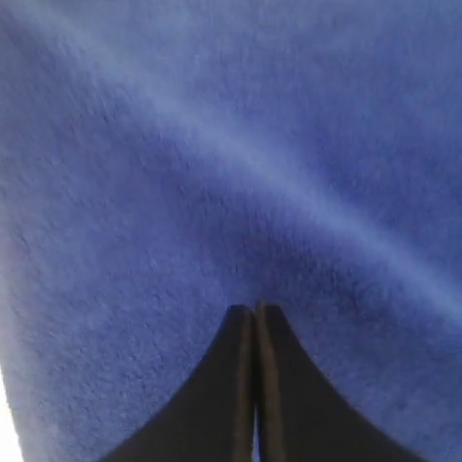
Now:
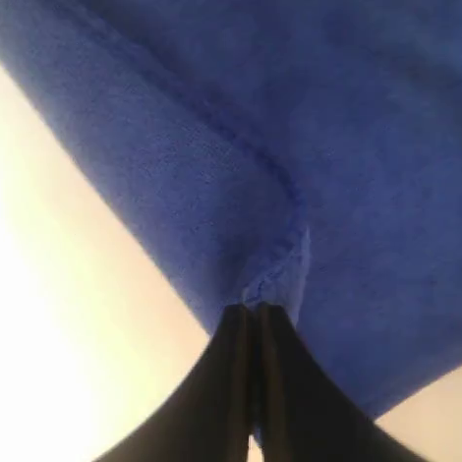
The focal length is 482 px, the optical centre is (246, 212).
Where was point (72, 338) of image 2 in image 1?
out of view
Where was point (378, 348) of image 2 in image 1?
out of view
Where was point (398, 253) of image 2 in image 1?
out of view
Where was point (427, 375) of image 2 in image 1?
out of view
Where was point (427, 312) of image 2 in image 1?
out of view
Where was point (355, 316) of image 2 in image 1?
out of view
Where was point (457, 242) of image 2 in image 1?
out of view
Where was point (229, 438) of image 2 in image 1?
on the gripper
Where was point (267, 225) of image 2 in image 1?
out of view
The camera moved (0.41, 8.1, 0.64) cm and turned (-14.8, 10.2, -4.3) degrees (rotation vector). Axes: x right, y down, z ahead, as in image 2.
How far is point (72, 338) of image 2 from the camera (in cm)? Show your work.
Same point in image 1: out of view, so can't triangulate
Depth by eye ≈ 16.5 cm
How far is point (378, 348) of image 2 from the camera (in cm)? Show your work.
Same point in image 1: out of view, so can't triangulate
Depth by eye ≈ 18.1 cm
